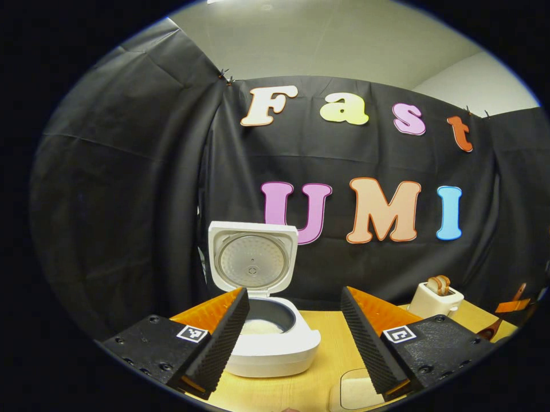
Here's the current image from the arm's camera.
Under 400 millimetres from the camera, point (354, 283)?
no
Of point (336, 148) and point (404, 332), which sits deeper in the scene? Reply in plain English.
Point (336, 148) is the farther one.
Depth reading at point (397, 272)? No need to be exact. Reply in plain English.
It's roughly 675 millimetres from the lens.
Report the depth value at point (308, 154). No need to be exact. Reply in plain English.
I'd estimate 804 millimetres.
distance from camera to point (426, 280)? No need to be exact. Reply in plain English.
Depth: 611 millimetres.
